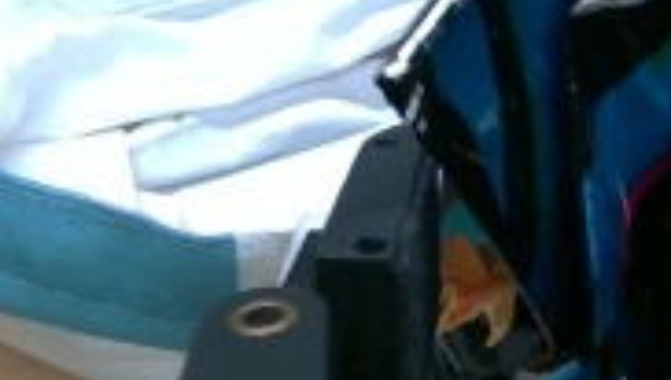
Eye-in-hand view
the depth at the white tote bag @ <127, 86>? around 0.34 meters
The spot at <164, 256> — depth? around 0.18 meters
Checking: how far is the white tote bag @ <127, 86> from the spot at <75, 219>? around 0.17 meters
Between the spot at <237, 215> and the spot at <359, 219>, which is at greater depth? the spot at <237, 215>
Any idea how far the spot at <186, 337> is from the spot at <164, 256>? around 0.02 meters
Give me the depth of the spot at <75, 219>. around 0.18 meters
